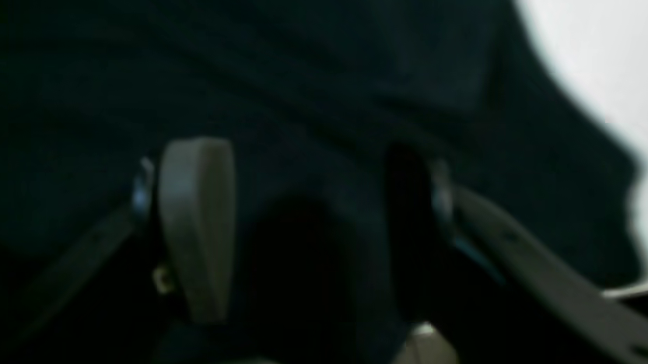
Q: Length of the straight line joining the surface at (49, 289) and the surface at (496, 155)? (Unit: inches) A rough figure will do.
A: around 6 in
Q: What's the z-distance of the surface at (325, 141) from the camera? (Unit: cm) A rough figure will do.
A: around 15 cm
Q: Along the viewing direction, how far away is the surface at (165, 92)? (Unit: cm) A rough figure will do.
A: around 13 cm
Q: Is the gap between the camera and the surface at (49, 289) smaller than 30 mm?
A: no
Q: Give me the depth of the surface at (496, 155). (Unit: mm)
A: around 171 mm
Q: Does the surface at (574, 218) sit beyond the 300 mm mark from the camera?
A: no
